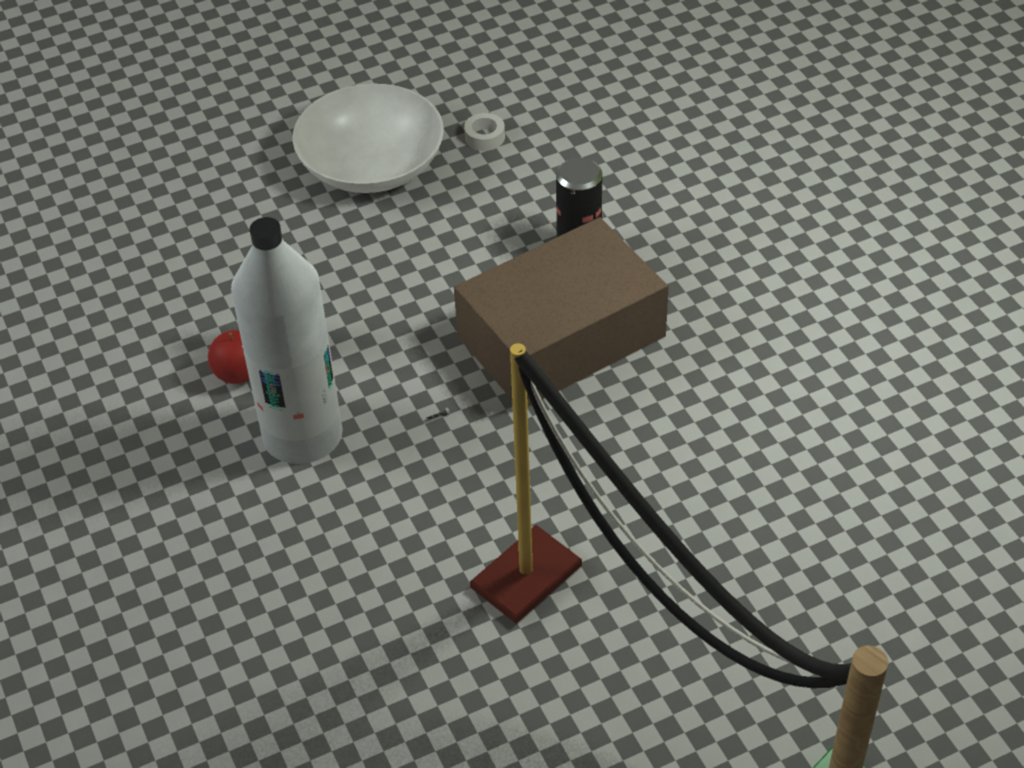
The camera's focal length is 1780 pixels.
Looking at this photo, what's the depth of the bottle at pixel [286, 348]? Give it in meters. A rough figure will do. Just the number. 1.8
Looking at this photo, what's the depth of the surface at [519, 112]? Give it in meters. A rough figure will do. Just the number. 2.3
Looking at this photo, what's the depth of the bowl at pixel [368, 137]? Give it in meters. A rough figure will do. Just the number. 2.3
